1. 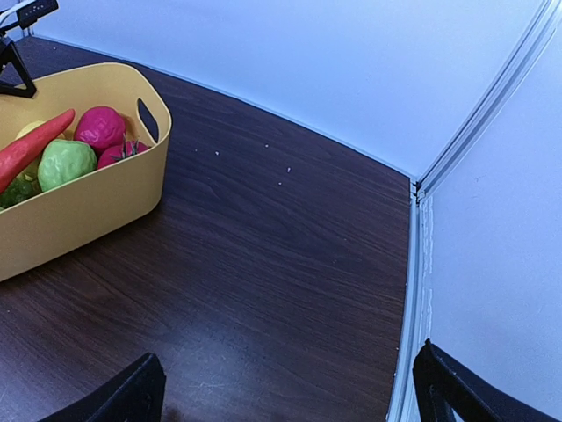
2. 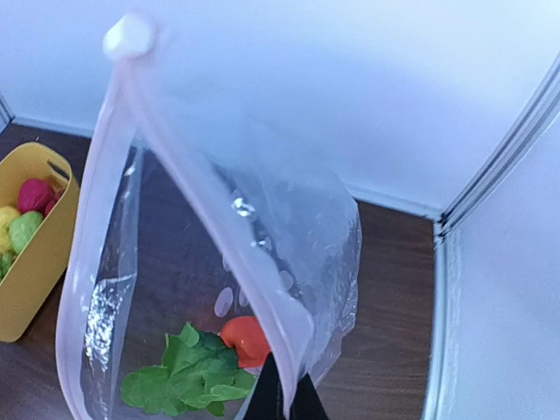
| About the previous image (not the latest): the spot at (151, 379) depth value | 8.4 centimetres |
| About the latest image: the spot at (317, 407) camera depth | 6.1 centimetres |
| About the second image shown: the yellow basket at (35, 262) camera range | 30.1 centimetres |
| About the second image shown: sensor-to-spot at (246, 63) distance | 37.6 centimetres |
